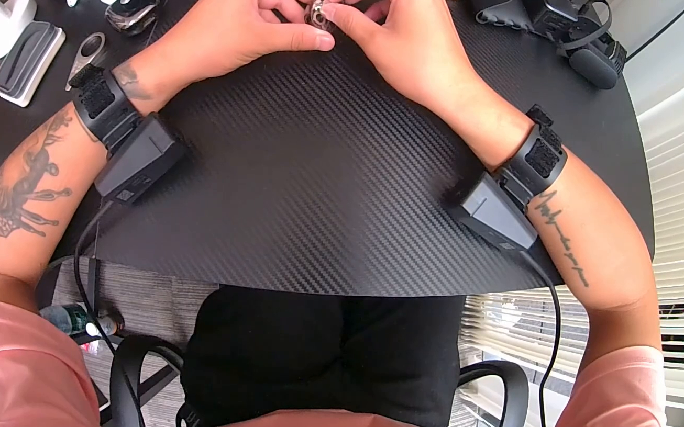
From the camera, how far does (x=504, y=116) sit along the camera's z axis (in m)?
0.19

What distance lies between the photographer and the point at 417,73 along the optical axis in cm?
19.2

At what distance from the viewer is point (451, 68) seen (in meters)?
0.19

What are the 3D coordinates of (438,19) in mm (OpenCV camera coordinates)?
(64, -124, 175)

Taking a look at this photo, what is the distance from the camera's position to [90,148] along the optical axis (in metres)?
0.17

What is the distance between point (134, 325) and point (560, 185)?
114.3cm

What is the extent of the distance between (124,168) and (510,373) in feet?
1.73

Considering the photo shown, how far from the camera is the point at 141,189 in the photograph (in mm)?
199

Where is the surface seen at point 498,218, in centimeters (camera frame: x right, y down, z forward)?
(10.7, 0.6, 20.3)

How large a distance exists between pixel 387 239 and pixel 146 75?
21.5 centimetres

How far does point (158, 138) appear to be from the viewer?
17.9 cm

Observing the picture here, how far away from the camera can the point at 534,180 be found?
0.19m

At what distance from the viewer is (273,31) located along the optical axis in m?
0.20

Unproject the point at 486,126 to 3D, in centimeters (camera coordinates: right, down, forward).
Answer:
(9.8, -5.6, 19.5)

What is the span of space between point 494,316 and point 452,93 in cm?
101.5

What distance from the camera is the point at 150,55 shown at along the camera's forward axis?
0.17 meters
